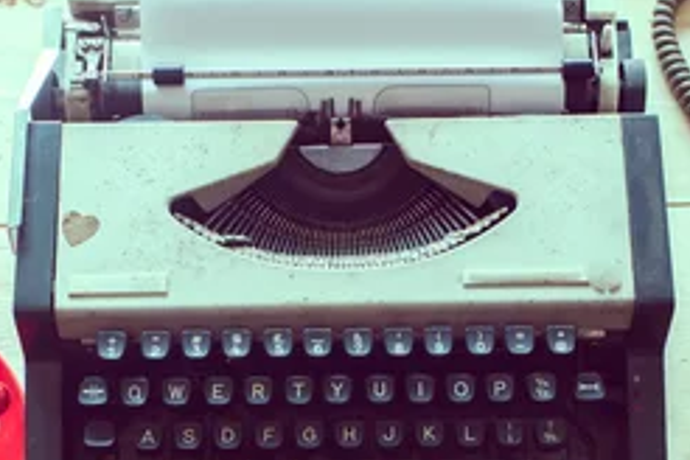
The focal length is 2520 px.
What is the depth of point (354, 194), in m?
1.16
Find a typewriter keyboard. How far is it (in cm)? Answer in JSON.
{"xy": [346, 433], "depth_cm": 112.3}
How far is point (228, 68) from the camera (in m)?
1.12
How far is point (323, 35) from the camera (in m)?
1.11
